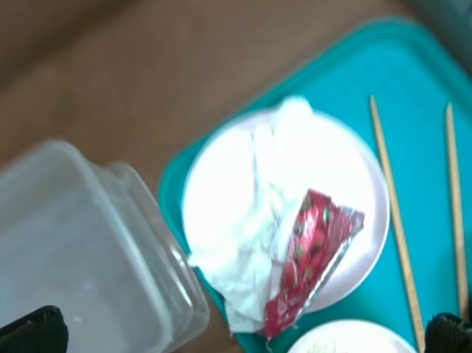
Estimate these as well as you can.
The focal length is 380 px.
To slide the red wrapper toward the centre of the photo, which side of it should you push on, left or right? -> right
Would the NumPy slice img[:, :img.shape[1] // 2] include the red wrapper? -> no
